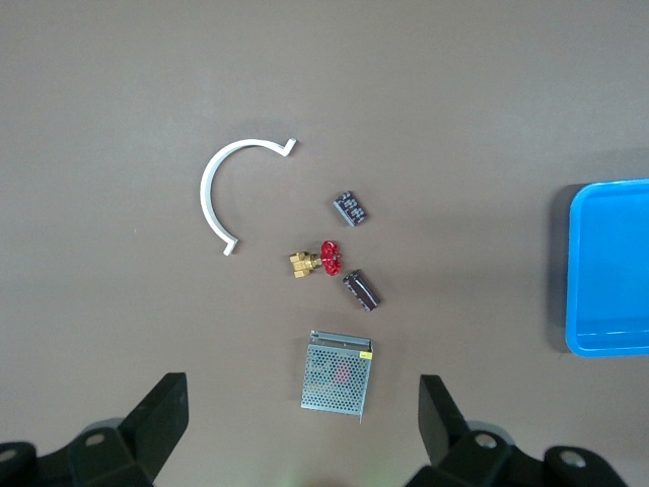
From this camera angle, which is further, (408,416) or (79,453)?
(408,416)

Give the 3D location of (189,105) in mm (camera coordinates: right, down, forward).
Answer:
(-205, -211, 579)

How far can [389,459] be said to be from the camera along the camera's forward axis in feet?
2.214

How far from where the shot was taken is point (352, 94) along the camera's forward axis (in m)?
0.565

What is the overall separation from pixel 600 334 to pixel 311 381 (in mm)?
459

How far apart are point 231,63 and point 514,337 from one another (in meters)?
0.601

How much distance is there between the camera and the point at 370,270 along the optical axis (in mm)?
614

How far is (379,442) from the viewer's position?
67.0cm

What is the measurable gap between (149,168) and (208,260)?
0.542 ft

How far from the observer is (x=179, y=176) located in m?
0.599

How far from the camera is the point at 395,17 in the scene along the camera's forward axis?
54.4 cm

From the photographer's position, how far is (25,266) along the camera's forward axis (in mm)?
639

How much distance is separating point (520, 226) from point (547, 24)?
0.921ft

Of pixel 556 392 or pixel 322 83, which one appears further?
pixel 556 392

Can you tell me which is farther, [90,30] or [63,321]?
[63,321]

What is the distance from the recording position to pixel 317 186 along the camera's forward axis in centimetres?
59.2

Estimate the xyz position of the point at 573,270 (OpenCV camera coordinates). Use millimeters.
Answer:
(355, 32, 563)

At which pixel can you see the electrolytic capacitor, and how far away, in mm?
[361, 290], 593 mm
